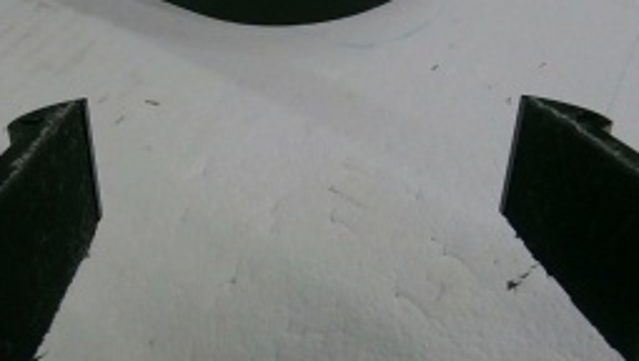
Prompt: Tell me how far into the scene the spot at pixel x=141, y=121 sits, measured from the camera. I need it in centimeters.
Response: 19.2

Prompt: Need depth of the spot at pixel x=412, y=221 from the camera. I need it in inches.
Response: 6.5

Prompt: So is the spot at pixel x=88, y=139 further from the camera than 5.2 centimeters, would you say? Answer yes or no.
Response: yes

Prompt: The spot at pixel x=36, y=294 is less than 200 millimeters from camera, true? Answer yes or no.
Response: yes

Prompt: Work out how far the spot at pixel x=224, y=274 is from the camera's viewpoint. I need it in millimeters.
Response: 155

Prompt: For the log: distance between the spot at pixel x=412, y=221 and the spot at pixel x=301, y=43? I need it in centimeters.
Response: 9.2

